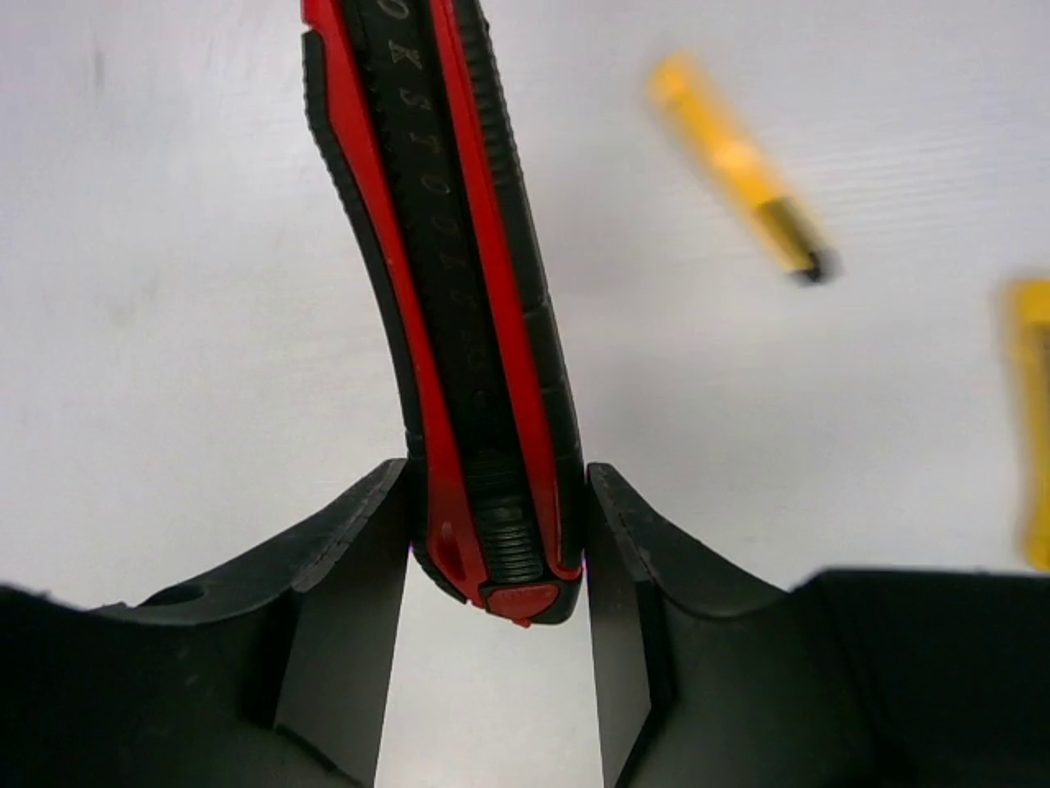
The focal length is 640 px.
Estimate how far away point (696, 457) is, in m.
0.26
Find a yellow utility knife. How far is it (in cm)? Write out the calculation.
Position in the image: (686, 99)
Edge pixels: (660, 65), (825, 277)
Span in the image = √((825 − 660)² + (277 − 65)²) = 269 px
Actual span ≈ 9.7 cm
Depth = focal length × actual span / span in the image = 640 × 9.7 / 269 = 23.1 cm
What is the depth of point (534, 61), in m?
0.22
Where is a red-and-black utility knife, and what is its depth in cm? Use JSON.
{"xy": [406, 110], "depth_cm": 9.6}
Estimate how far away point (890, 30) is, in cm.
21.4
